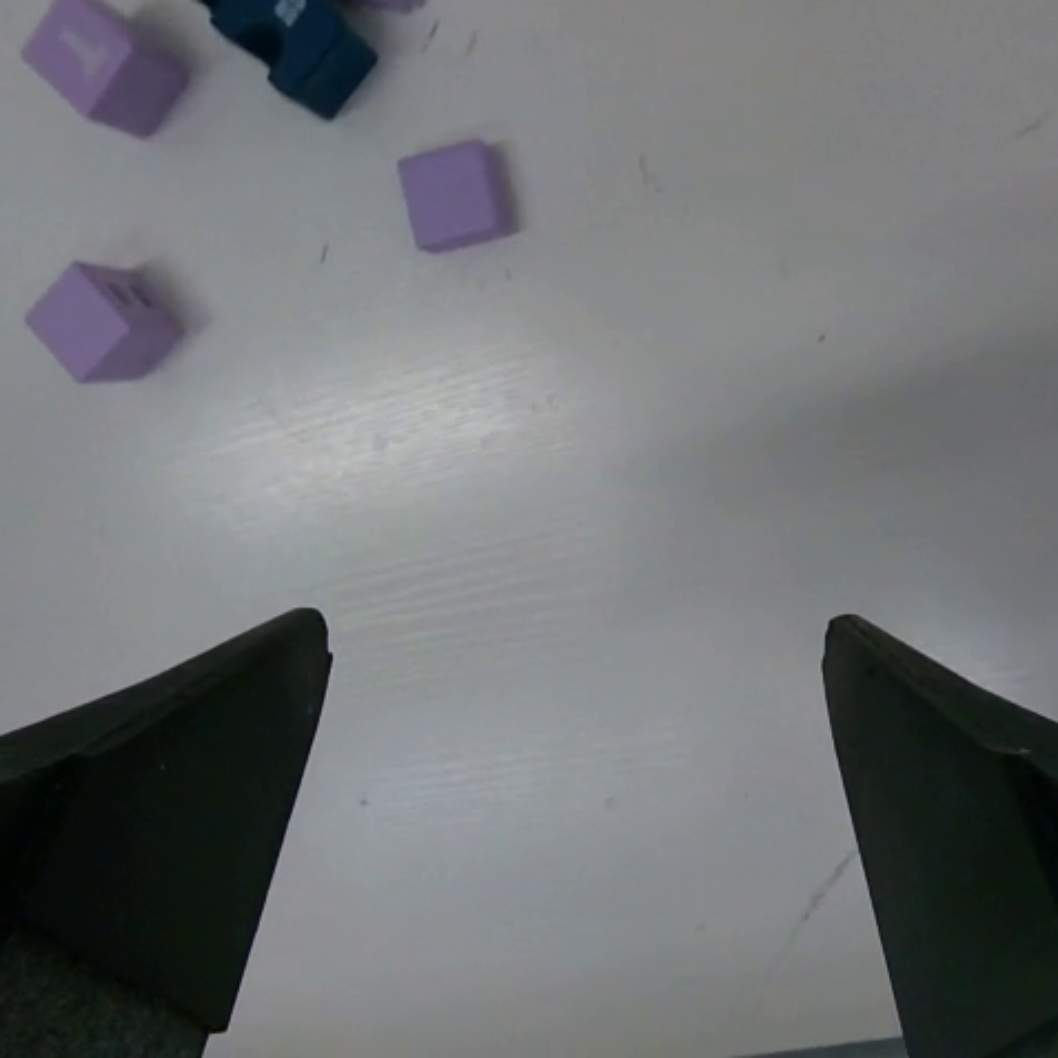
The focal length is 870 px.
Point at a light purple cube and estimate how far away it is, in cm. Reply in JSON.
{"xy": [455, 187], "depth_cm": 28.2}
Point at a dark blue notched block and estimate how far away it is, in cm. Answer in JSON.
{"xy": [298, 36], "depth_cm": 26.4}
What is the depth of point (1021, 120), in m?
0.272
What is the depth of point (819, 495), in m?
0.301
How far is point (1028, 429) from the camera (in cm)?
28.9
